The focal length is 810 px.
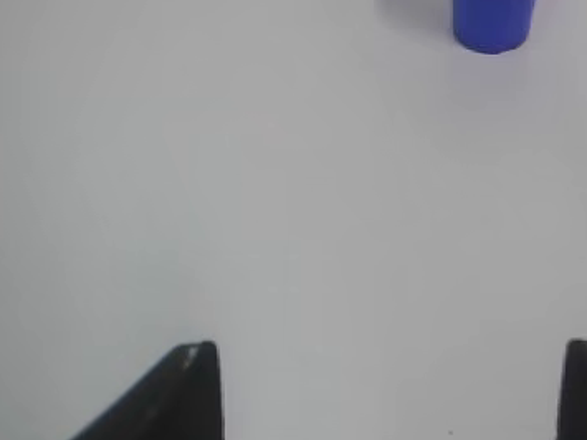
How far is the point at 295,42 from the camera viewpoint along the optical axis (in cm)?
53.3

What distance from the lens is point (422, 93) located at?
0.494 meters

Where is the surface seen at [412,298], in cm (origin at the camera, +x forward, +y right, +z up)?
(40.8, 6.0, -4.0)

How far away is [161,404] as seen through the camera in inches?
3.83

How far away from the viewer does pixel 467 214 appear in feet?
1.431

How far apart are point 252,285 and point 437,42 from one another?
0.212 m

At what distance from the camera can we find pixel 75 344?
0.413 meters

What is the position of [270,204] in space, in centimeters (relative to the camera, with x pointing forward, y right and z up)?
(45.4, -1.3, 0.9)

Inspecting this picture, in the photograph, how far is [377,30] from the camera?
1.747ft

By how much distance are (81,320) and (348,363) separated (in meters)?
0.135

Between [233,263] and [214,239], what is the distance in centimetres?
2.0

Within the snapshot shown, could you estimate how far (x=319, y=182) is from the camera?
459mm

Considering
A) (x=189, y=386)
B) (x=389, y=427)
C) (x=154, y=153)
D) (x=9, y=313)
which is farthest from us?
(x=154, y=153)

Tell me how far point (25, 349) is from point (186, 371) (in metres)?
0.332

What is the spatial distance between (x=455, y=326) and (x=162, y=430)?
1.033ft

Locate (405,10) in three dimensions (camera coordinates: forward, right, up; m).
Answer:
(0.542, 0.076, 0.142)

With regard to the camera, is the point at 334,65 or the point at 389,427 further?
the point at 334,65

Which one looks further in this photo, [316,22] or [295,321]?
[316,22]

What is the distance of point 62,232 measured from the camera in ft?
1.498

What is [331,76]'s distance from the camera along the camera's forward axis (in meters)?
0.510

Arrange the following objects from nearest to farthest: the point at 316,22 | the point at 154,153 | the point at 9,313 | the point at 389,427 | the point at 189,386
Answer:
1. the point at 189,386
2. the point at 389,427
3. the point at 9,313
4. the point at 154,153
5. the point at 316,22

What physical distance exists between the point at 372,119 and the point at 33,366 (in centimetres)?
22.7
